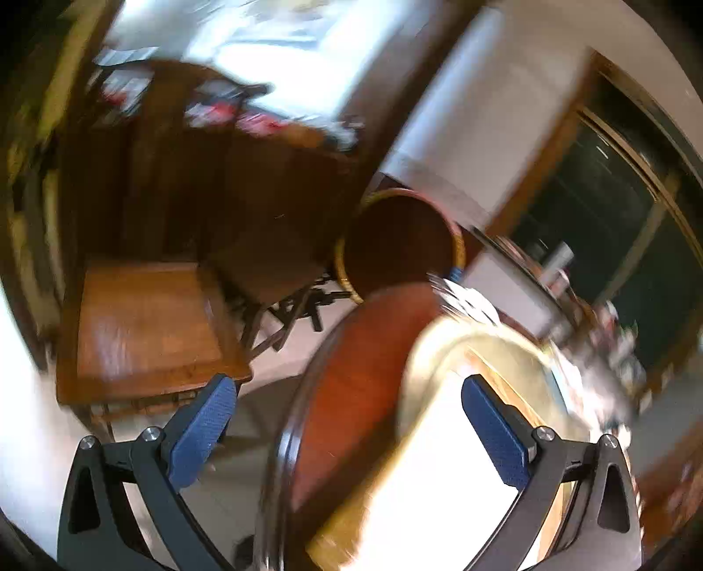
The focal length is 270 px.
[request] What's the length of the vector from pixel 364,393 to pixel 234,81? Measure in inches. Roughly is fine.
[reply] about 25 inches
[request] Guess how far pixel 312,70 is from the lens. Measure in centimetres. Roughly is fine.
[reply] about 77 centimetres
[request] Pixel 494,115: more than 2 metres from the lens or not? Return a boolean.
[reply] false
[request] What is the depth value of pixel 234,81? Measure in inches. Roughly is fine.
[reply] about 16 inches
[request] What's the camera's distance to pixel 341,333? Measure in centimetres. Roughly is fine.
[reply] about 36 centimetres
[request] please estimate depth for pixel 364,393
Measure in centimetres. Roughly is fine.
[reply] about 29 centimetres
